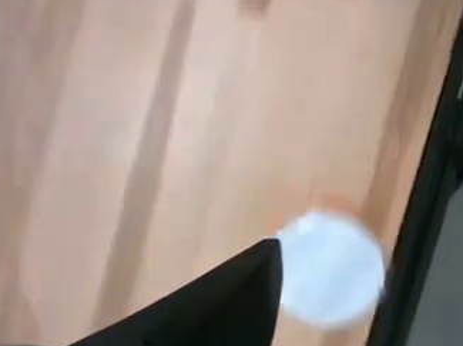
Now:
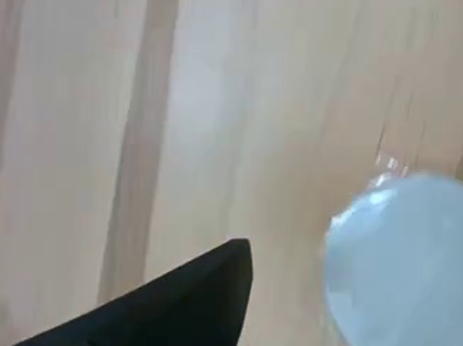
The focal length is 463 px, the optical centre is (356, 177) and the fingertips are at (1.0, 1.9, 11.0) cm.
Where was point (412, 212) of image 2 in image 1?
[322, 236]
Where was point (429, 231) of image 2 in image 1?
[332, 247]
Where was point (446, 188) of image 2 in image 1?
[347, 224]
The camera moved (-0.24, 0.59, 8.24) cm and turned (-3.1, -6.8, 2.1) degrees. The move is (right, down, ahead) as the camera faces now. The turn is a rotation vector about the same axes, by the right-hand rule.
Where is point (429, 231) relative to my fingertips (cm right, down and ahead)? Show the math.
Same point in image 1: (332, 247)
Lens distortion: small
Without the rotation = (332, 247) rotated by (3.1, 6.8, -2.1) degrees = (389, 221)
Shift in x = 389 − 429 = -40 px
Pixels from centre = 389 − 356 = 33 px
Depth = (focal length × move right − pixels from centre × move ahead) ÷ shift = (463 × (-0.24) − 33 × 8.24) ÷ (-40) = (-111.12 − 271.92) ÷ (-40) = -383.04 ÷ (-40) = 9.6 cm
Right of the camera = (x − centre x) × depth ÷ focal length = (429 − 356) × 9.6 ÷ 463 = 1.5 cm
Down from the camera = (y − centre y) × depth ÷ focal length = (231 − 177) × 9.6 ÷ 463 = 1.1 cm
From the fingertips = (right, down, depth) − fingertips = (1.5, 1.1, 9.6) − (1.0, 1.9, 11.0) = (0.5, -0.8, -1.4) cm
Between the fingers? maybe
